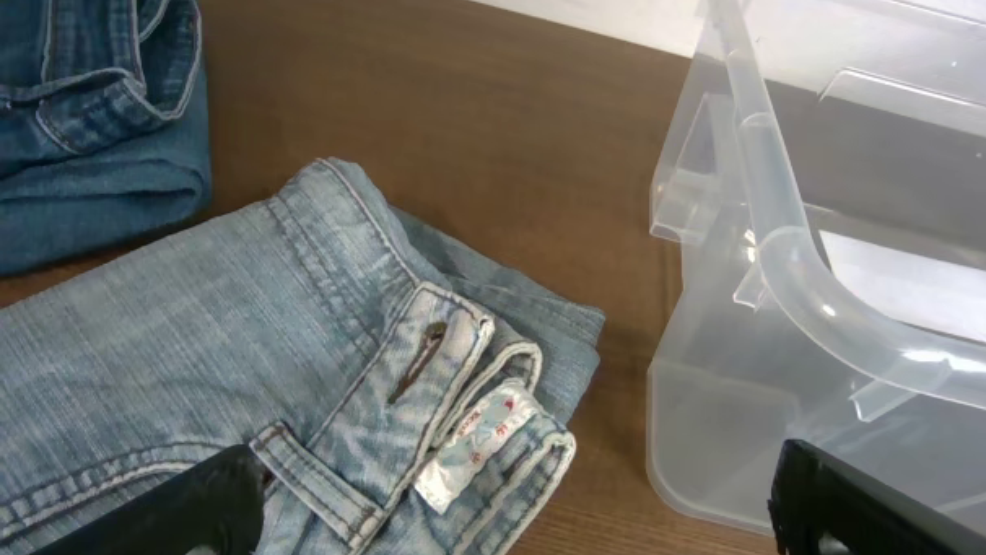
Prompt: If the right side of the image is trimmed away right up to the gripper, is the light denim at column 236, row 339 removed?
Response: no

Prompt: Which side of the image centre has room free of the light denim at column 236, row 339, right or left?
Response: right

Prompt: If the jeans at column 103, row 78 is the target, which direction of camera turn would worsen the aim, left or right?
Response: right

